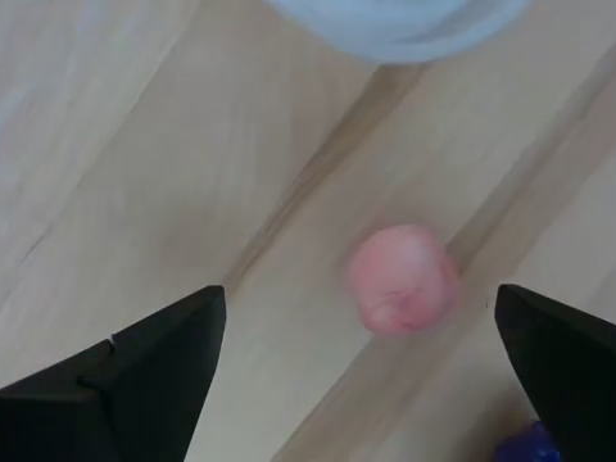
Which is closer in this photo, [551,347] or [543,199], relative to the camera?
[551,347]

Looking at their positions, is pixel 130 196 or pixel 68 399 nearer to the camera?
pixel 68 399

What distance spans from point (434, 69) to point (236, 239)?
72mm

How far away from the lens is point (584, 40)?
4.32 inches

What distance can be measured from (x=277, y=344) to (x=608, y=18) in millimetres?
131

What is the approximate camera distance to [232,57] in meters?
0.11

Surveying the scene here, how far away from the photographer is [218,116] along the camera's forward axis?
0.11m

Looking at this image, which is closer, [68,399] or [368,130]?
[68,399]

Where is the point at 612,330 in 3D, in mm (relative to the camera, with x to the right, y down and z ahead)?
(58, 19, 75)

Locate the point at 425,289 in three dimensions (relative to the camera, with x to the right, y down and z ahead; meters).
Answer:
(0.028, 0.014, 0.099)

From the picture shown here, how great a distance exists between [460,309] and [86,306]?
0.365 feet

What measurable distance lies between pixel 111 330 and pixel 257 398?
49 millimetres

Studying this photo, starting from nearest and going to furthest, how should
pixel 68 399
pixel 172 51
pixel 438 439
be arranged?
1. pixel 68 399
2. pixel 172 51
3. pixel 438 439

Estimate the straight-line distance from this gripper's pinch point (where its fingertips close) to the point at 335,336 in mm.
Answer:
22

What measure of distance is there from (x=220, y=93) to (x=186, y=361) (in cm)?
6.9

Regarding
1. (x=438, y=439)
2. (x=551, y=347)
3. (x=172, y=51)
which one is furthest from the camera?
(x=438, y=439)

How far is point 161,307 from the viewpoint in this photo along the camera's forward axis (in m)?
0.12

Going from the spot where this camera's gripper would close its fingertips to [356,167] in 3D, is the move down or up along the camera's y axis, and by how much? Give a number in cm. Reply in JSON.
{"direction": "up", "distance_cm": 3.8}

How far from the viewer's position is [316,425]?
5.19 inches

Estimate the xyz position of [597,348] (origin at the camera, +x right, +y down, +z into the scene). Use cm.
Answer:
(5.1, 2.1, 7.0)

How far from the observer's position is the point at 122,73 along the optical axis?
0.364 feet

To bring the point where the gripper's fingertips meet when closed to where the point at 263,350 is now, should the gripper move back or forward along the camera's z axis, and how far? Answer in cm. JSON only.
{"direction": "forward", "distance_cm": 1.8}

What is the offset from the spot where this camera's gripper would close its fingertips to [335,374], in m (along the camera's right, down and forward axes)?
(-0.007, 0.024, 0.020)

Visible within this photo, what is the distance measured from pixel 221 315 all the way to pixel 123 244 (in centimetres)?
3.8

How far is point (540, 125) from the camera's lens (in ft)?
0.37

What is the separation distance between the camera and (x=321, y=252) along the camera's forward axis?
0.396ft

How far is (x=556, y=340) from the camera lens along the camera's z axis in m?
0.08
